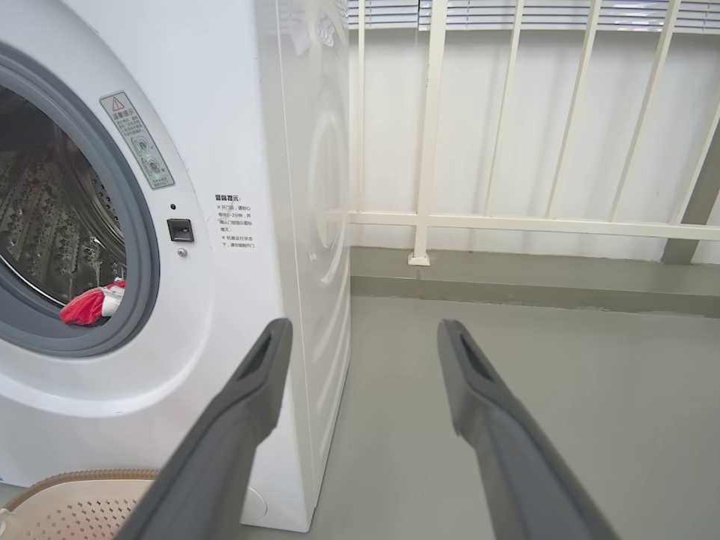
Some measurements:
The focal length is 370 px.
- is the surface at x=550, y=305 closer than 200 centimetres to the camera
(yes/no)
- Yes.
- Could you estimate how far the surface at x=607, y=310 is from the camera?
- ~116.1 centimetres.
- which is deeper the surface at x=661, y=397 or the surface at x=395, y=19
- The surface at x=395, y=19.
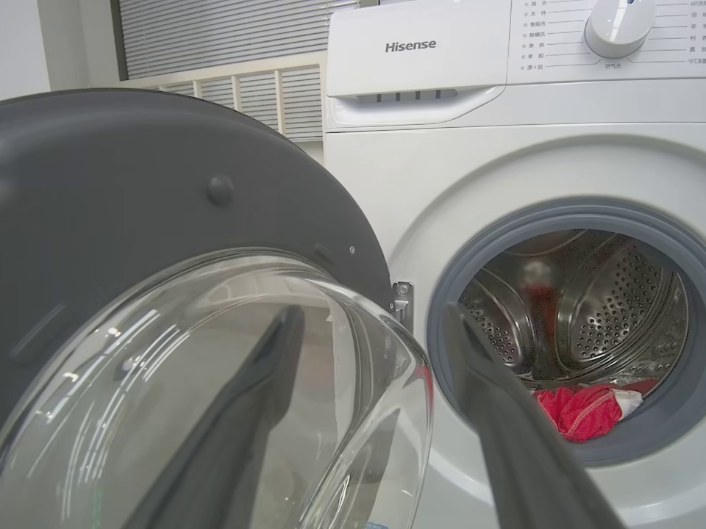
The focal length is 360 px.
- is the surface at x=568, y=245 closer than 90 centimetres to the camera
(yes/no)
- Yes.
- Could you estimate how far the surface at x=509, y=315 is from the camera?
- ~76.8 centimetres.
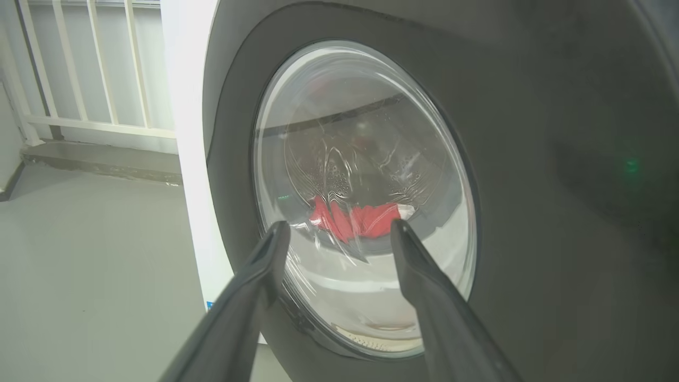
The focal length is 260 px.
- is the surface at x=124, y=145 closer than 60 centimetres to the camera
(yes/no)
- No.
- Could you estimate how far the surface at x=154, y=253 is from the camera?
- ~87.3 centimetres.
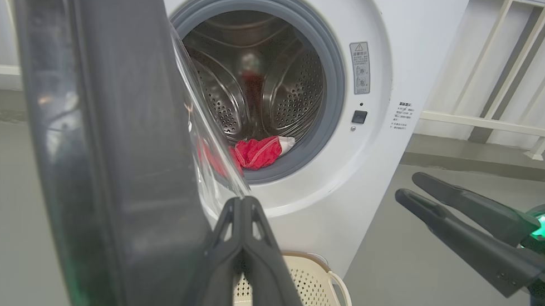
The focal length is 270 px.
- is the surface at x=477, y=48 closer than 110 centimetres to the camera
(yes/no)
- No.
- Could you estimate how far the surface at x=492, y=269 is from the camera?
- ~14.8 centimetres.
